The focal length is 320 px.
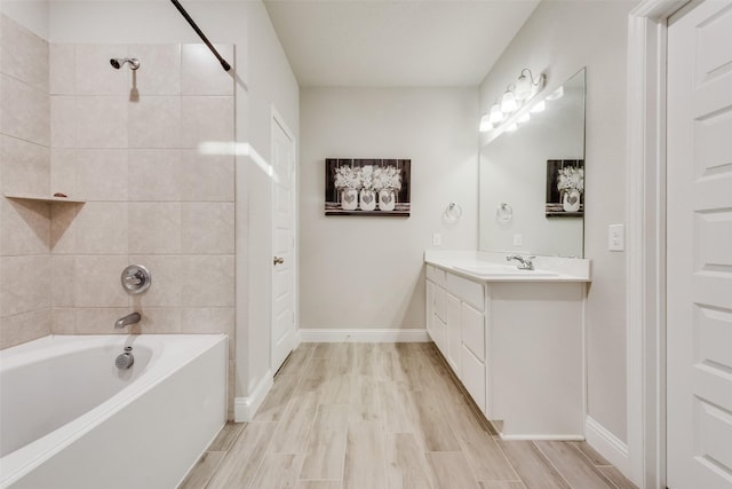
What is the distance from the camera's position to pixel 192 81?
1817 millimetres

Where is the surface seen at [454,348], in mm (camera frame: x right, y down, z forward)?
(615, 722, 2230)

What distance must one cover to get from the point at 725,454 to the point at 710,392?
20 cm

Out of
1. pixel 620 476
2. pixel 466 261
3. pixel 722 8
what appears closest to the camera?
pixel 722 8

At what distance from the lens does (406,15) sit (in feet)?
7.35

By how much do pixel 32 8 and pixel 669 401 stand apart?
143 inches

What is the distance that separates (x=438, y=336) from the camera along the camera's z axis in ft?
8.91

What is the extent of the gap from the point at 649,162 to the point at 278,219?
223 centimetres

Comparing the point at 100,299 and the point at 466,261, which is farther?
the point at 466,261

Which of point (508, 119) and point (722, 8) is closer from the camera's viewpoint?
point (722, 8)

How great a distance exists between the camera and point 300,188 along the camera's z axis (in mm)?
3242

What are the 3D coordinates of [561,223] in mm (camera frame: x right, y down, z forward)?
(1156, -122, 1905)

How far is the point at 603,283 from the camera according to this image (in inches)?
61.6

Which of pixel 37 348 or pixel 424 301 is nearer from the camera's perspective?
pixel 37 348

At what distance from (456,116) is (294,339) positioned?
2.74m

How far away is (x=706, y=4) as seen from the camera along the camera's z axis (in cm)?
118

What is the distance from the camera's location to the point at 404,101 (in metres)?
3.27

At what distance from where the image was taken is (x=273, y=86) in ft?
7.77

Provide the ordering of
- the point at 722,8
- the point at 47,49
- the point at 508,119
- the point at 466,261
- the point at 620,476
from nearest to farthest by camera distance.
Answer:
the point at 722,8 < the point at 620,476 < the point at 47,49 < the point at 508,119 < the point at 466,261

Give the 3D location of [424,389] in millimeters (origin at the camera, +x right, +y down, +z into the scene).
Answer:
(413, 1019, 2256)

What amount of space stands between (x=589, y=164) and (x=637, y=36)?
558 millimetres

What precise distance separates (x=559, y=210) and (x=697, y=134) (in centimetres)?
75

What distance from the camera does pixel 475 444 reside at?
1649mm
